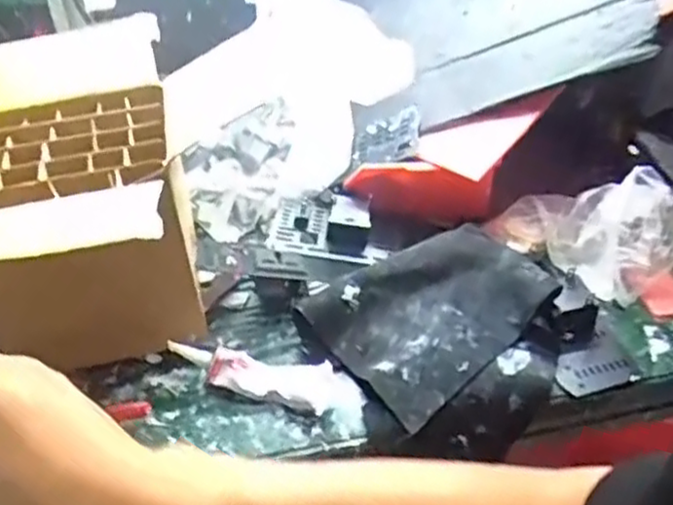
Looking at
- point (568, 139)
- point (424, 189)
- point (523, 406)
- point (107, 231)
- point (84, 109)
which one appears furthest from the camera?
point (568, 139)

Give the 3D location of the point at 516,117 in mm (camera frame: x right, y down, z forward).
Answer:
(143, -107, 582)

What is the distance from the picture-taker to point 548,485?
1.188ft

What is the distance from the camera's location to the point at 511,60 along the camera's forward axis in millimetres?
646

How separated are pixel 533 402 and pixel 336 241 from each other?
0.211 meters

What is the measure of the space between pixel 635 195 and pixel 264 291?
290mm

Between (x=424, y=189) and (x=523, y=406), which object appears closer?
(x=523, y=406)

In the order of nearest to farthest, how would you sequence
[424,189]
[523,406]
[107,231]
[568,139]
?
[107,231] → [523,406] → [424,189] → [568,139]

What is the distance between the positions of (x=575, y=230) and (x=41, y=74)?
17.97 inches

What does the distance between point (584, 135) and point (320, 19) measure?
0.983ft

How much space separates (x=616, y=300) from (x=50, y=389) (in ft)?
1.383

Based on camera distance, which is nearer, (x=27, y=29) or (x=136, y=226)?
(x=136, y=226)

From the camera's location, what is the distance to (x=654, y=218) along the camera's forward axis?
1.780 feet

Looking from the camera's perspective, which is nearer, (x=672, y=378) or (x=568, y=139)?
(x=672, y=378)

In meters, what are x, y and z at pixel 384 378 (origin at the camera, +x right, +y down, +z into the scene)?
(0.033, 0.087, 0.501)

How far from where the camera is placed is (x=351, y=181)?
651mm

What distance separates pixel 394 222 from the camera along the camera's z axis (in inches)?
26.57

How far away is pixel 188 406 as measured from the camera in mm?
508

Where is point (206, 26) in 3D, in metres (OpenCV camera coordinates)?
(-0.166, -0.289, 0.927)

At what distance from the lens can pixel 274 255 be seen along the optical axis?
1.934 feet

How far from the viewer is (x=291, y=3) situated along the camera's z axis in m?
0.671

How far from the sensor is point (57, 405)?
329 millimetres

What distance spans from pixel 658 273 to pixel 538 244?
0.339 feet
